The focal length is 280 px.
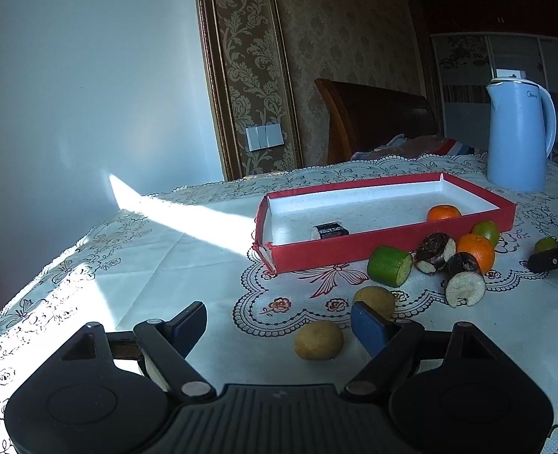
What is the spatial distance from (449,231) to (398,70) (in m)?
2.267

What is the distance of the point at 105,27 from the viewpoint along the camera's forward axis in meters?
0.611

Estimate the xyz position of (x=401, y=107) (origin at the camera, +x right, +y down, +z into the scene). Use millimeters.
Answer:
(910, -897, 1825)

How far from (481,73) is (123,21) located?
365.0 centimetres

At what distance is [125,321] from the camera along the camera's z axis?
21.9 centimetres

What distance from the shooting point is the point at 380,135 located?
152.3 centimetres

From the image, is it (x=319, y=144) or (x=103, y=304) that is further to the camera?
(x=319, y=144)

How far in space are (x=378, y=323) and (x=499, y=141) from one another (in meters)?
0.553

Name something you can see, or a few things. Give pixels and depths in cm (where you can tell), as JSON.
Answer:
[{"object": "red tray", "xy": [357, 248], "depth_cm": 25.8}, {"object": "light blue kettle", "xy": [519, 135]}, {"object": "small brown fruit", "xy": [319, 340], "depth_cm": 15.7}]

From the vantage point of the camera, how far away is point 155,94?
0.791 meters

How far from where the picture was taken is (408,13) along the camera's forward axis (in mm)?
2026

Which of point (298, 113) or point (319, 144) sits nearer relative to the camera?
point (298, 113)

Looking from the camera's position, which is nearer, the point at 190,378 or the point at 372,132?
the point at 190,378

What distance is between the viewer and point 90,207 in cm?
73.1

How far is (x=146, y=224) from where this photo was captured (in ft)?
1.627

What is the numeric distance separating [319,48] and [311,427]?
157.6 centimetres

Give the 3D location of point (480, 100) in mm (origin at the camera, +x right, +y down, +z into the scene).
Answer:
(2476, -1599, 2555)

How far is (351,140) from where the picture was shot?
4.273 feet
